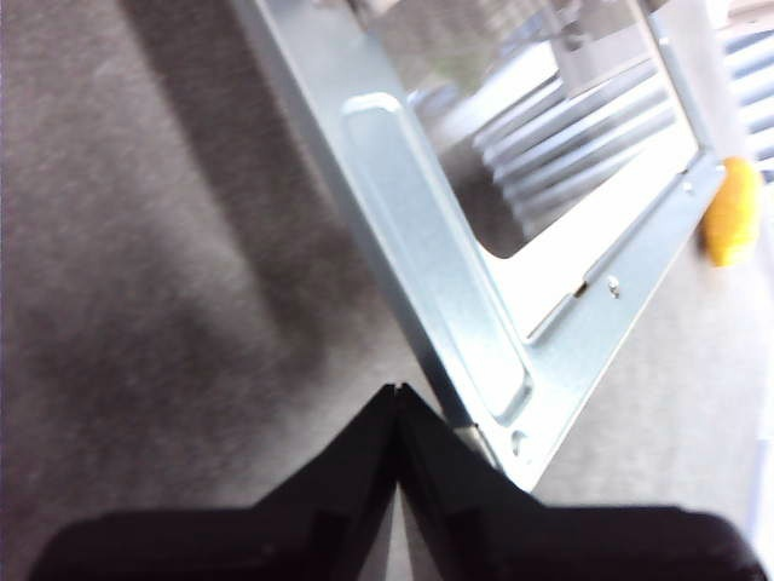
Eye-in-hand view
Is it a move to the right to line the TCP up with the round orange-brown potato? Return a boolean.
True
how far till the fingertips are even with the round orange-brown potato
338 mm
